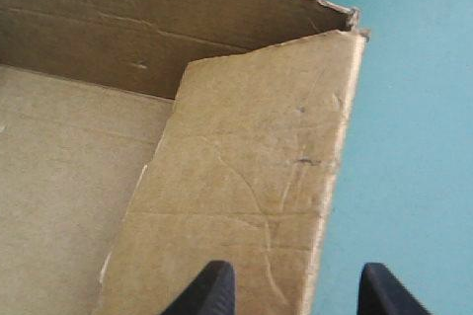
How far is the box at (164, 105) from the end effector fingertips, in cm? Answer in JSON.

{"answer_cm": 20}

